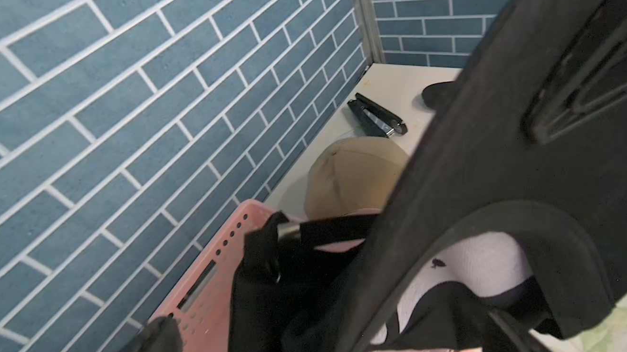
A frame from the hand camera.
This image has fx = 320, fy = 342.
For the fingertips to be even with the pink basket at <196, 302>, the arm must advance 22.7 cm.
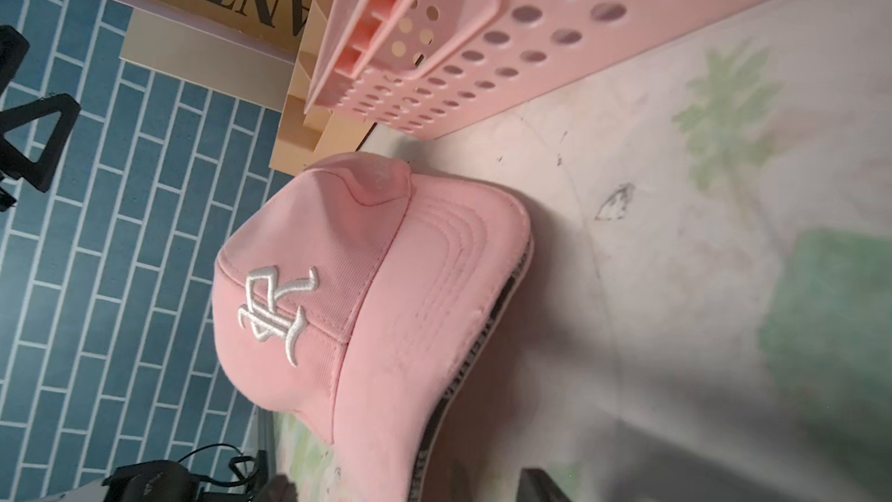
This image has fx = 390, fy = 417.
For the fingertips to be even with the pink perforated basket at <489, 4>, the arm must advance 6.0 cm.
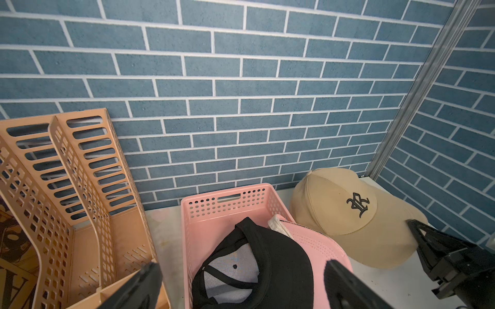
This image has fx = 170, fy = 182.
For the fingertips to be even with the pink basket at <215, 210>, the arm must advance 32.1 cm.
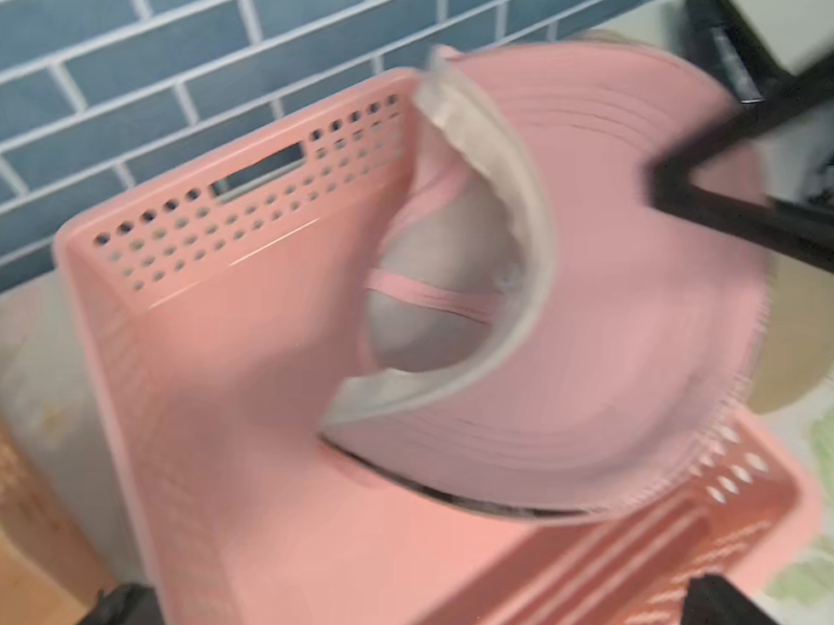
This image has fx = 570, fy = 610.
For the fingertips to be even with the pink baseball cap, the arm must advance 10.8 cm.
